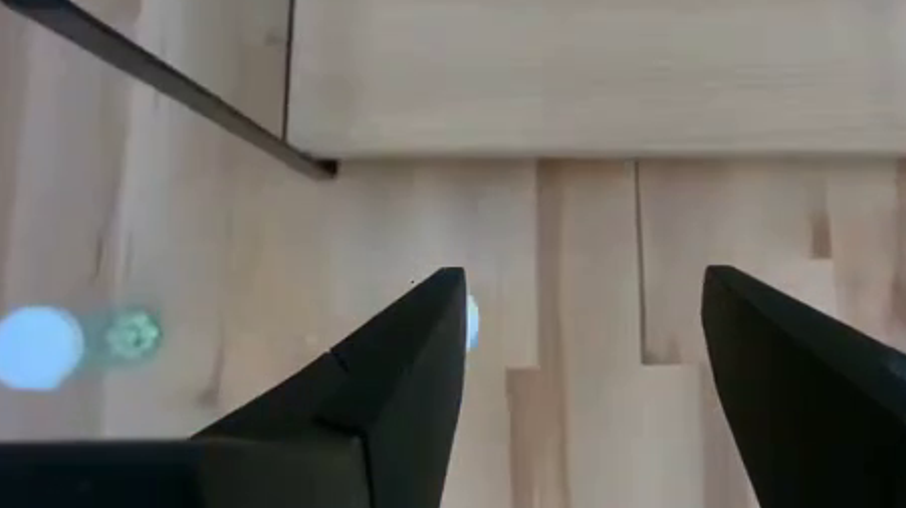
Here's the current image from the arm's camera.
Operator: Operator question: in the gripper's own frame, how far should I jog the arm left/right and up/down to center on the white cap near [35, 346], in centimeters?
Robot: left: 17.3 cm and down: 6.6 cm
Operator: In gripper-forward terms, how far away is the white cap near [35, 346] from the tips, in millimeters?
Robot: 83 mm
